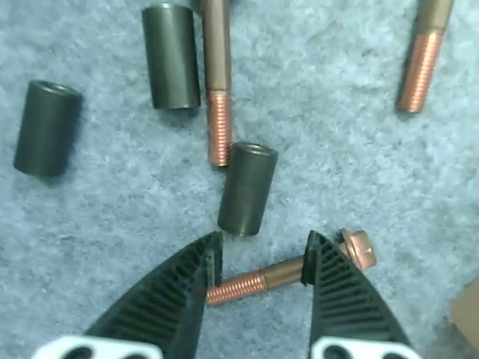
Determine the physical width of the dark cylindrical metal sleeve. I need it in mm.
Just about 17 millimeters.
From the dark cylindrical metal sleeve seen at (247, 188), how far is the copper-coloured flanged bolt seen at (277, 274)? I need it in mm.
Estimated: 42 millimeters.
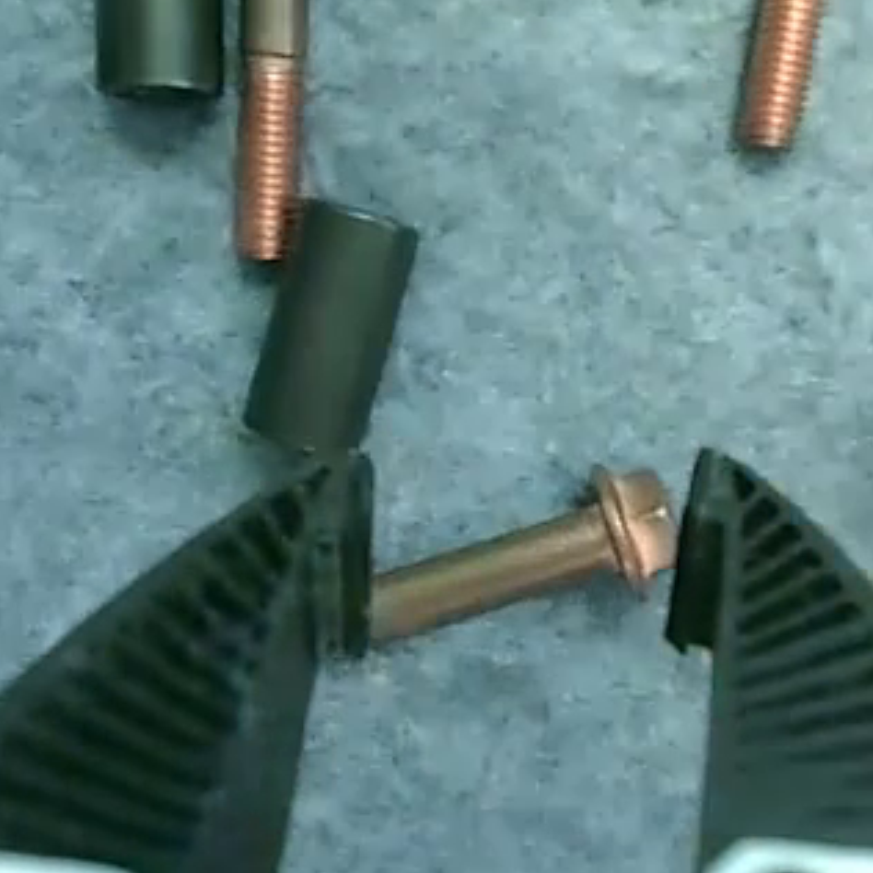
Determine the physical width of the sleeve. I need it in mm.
Just about 16 millimeters.
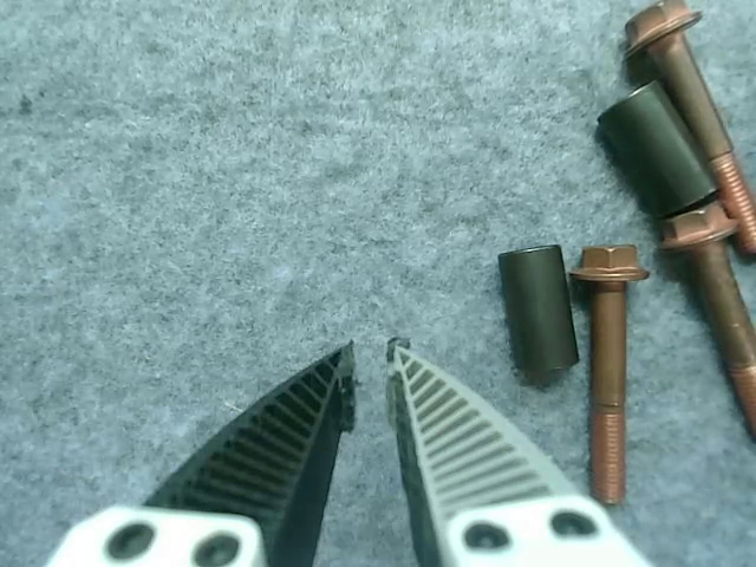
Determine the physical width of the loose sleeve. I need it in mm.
Just about 17 millimeters.
